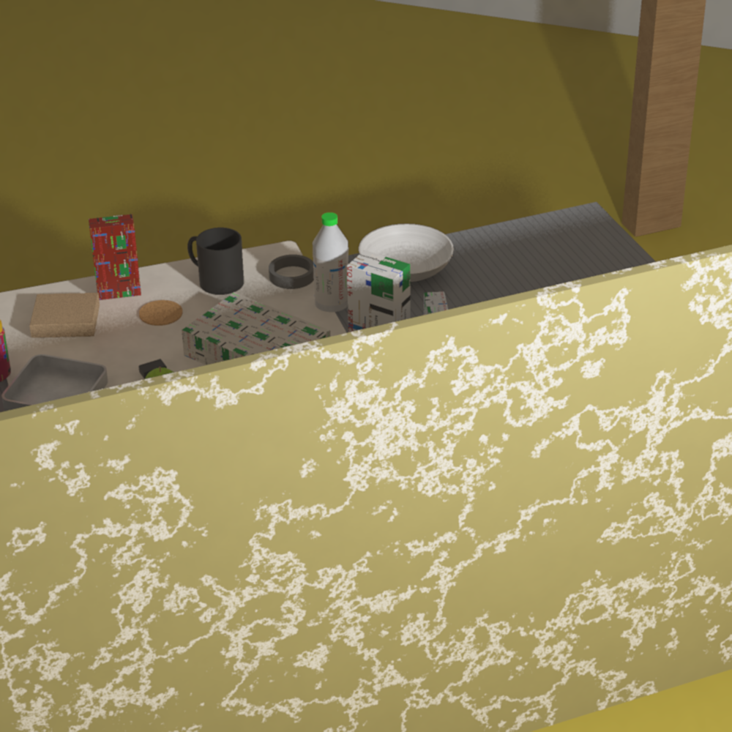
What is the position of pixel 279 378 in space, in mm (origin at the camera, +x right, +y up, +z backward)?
(-132, -19, -2627)

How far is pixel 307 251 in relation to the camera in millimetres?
4781

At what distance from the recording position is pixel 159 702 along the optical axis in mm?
2916

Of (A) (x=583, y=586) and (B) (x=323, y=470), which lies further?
(A) (x=583, y=586)

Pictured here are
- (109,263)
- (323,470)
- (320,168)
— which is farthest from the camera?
(320,168)

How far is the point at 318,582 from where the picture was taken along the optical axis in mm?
2899

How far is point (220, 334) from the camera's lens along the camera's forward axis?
319.6 centimetres

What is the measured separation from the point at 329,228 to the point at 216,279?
0.273m

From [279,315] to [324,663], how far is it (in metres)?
0.667

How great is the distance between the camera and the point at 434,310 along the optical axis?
3.185 meters

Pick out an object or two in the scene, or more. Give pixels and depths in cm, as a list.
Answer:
- tray (53, 381): 317.9 cm
- box (377, 290): 320.0 cm

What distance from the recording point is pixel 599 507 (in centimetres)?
305.6

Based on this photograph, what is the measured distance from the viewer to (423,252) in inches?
138.56

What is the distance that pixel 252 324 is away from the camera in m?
3.221

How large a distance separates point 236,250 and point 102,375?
15.87 inches

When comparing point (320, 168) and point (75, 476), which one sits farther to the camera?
point (320, 168)

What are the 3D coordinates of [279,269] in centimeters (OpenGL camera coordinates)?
(-17.5, 19.7, -348.8)

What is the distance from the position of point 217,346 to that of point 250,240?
1.692m
